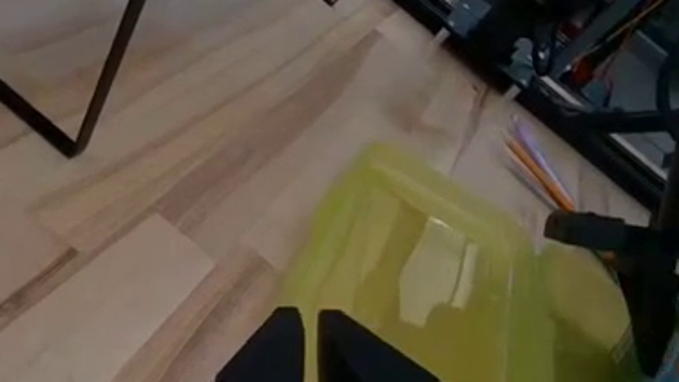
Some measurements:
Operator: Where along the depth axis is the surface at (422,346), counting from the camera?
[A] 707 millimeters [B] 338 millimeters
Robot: B
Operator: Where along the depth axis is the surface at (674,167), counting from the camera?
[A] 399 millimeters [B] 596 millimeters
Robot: A
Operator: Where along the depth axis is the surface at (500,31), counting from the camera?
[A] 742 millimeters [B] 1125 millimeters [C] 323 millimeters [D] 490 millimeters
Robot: A
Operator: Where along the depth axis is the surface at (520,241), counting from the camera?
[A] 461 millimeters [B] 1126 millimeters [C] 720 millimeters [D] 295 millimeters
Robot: A
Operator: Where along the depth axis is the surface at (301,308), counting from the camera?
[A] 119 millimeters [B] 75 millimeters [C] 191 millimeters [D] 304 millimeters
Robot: D
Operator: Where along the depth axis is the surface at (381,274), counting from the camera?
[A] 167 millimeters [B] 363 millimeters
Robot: B
